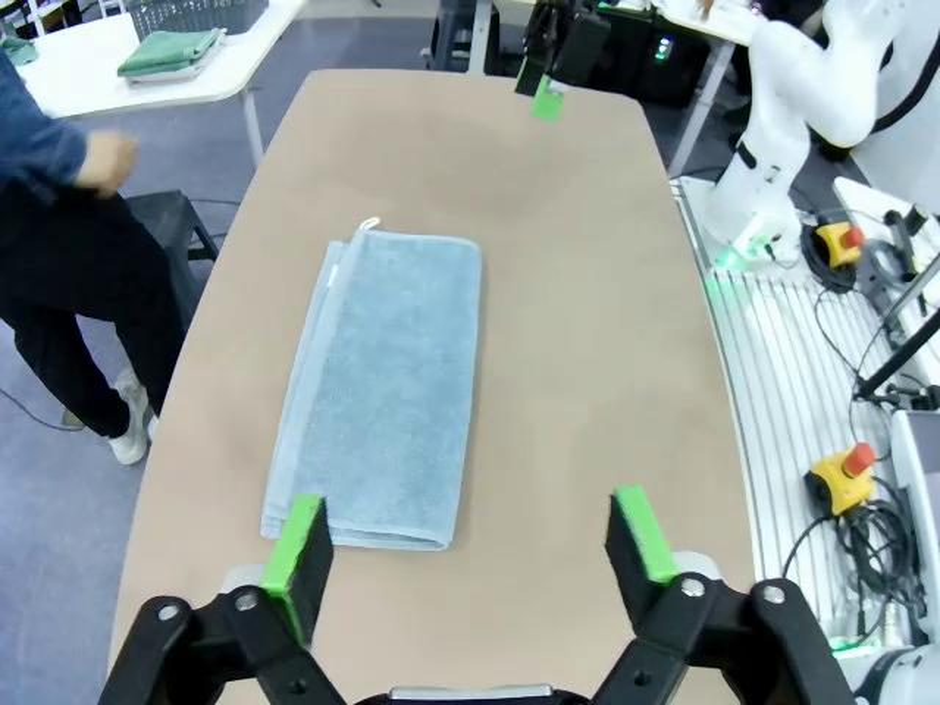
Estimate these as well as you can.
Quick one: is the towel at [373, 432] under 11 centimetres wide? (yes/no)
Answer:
No
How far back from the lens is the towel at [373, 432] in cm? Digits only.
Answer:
48.7
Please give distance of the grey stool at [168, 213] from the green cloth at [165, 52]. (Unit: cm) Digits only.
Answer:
56.1
